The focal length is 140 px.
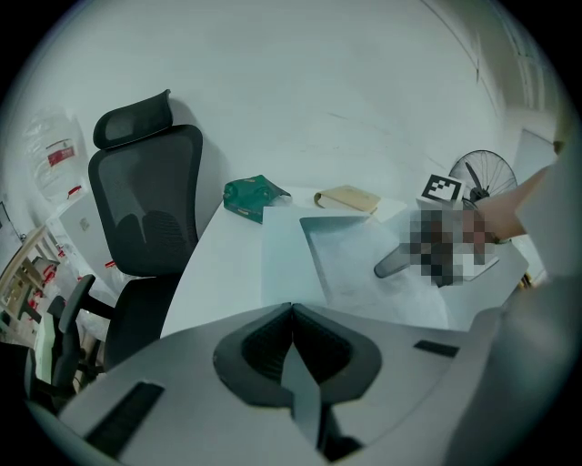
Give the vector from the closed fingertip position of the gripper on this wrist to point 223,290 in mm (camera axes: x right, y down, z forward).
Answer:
(-109, 33, 76)

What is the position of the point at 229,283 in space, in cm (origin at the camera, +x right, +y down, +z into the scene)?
(-9.5, 7.8, 19.7)

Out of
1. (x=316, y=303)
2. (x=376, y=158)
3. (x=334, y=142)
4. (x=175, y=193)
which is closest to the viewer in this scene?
(x=316, y=303)

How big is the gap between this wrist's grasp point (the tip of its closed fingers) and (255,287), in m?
0.112

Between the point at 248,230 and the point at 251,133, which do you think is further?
the point at 251,133

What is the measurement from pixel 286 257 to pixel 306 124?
0.538 metres

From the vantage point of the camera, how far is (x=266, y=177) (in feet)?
1.797

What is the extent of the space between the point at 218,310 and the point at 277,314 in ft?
0.413

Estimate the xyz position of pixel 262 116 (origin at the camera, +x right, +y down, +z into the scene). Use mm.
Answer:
(-104, -430, 411)

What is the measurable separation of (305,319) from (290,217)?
173 mm

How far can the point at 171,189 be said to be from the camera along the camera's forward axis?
1.245 feet

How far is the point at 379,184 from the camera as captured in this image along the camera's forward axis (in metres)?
0.623

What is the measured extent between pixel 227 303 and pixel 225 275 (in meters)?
0.050

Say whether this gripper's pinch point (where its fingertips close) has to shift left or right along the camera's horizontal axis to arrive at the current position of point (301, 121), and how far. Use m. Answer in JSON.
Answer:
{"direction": "right", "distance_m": 0.033}

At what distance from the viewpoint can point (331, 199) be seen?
0.391 meters

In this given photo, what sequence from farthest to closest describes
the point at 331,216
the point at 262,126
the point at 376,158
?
the point at 376,158 → the point at 262,126 → the point at 331,216

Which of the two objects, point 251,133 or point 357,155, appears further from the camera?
point 357,155

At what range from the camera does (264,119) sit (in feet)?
1.371

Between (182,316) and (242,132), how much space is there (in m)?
0.575

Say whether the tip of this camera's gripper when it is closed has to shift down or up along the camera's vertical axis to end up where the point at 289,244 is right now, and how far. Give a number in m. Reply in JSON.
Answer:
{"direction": "up", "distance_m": 0.039}

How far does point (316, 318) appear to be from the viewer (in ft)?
0.271

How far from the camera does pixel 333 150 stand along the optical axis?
1.693 feet

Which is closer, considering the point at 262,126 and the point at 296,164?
the point at 262,126

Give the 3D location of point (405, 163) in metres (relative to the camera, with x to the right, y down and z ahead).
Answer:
(0.628, -0.387, 0.577)

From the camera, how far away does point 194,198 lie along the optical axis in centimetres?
43.0

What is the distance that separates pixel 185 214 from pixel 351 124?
2.452 ft

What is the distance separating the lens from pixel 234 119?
39.8 centimetres
